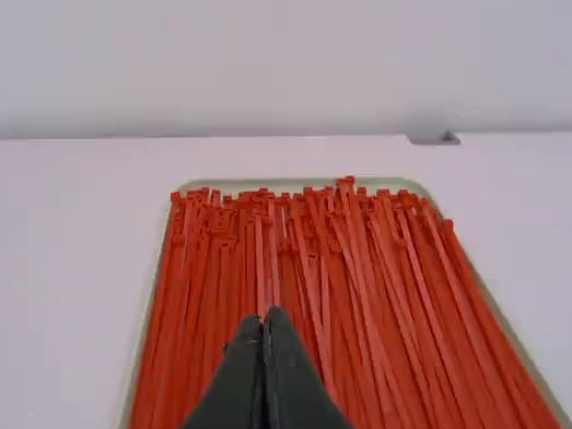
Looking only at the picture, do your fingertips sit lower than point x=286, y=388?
No.

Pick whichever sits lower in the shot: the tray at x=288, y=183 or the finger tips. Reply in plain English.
In the shot, the finger tips appear lower than the tray at x=288, y=183.

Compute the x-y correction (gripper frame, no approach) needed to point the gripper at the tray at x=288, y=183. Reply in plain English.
Move 2.6 centimetres to the right and 13.4 centimetres down.

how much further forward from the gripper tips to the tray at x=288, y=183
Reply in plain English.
33.9 centimetres more.

